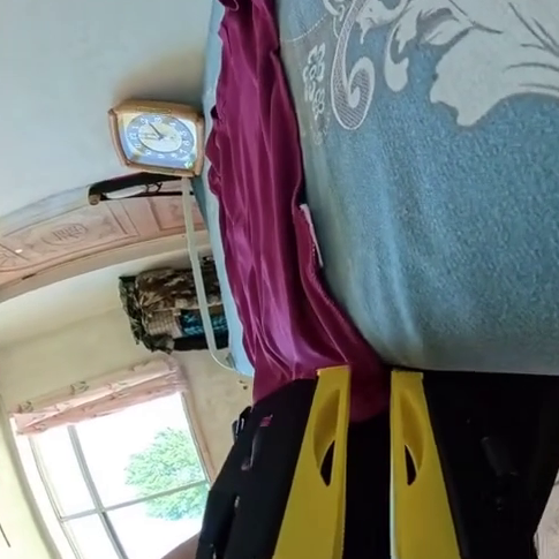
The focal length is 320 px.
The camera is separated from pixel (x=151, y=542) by 120.1 in.
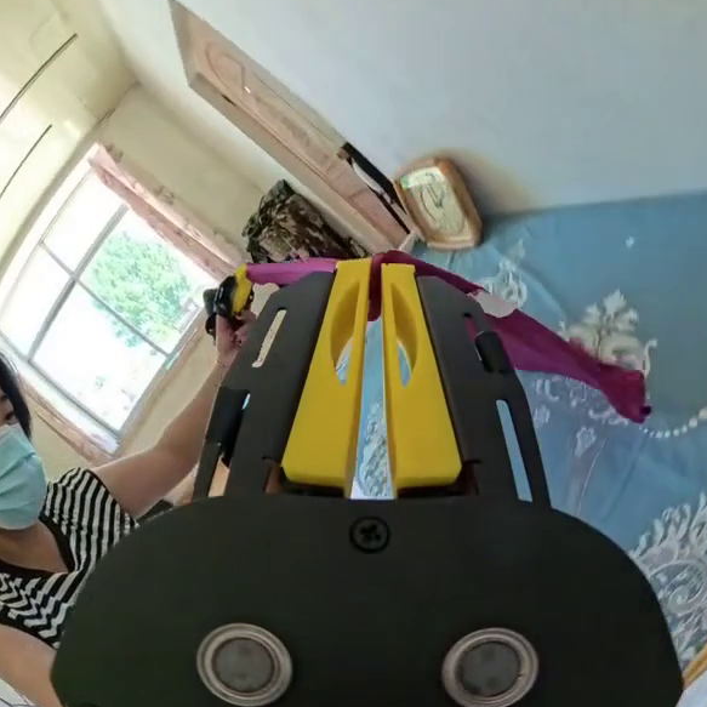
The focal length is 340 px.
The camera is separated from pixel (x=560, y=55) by 17.6 in.
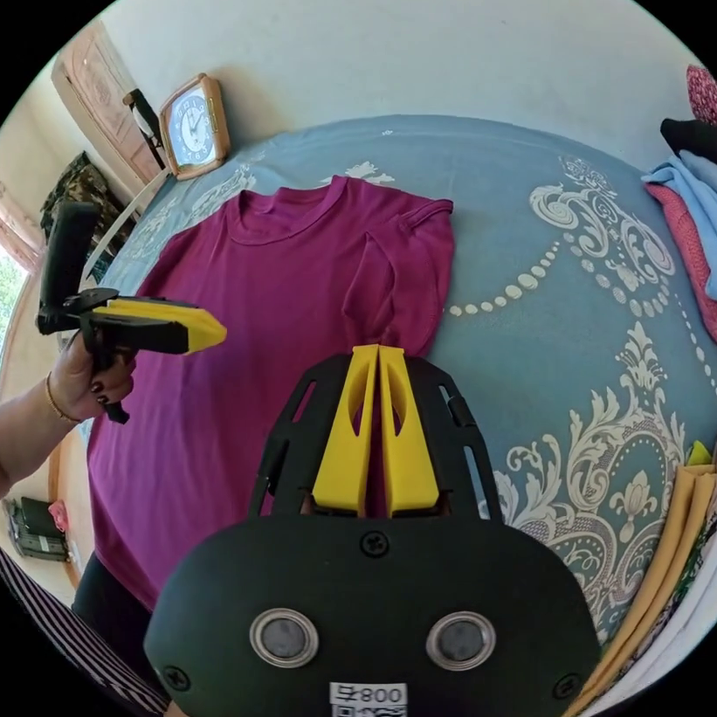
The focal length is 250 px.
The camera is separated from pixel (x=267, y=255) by 12.2 in.
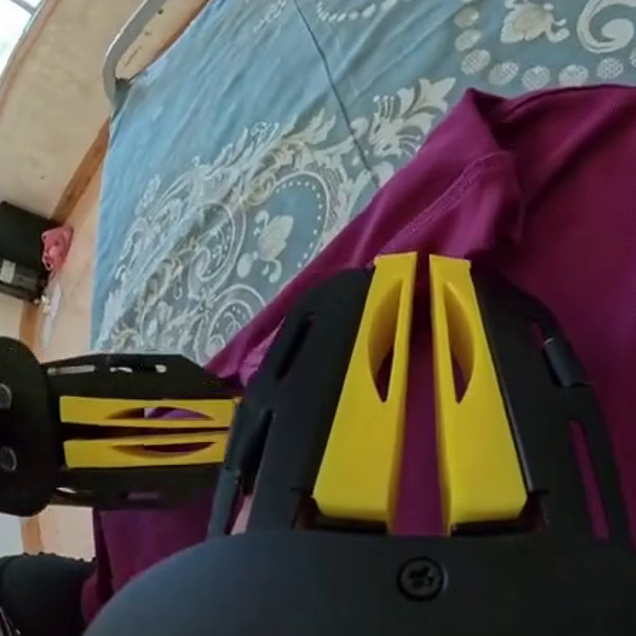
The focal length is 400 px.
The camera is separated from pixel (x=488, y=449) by 2.6 in.
